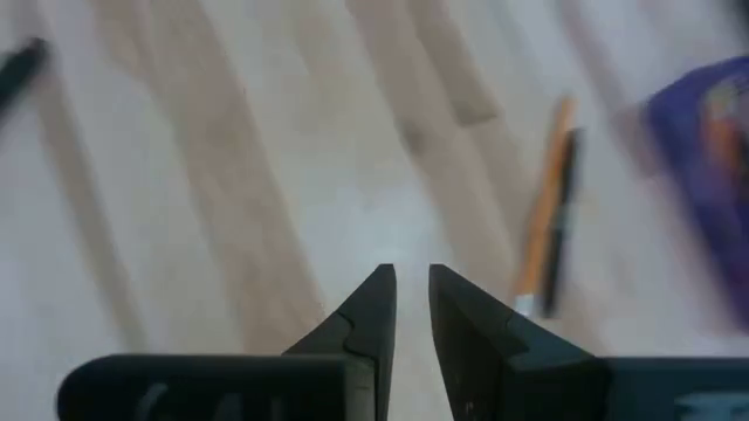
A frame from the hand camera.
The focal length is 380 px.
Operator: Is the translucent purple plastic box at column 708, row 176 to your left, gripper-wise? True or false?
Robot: False
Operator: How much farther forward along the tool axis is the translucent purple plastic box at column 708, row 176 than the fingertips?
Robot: Roughly 7.0in
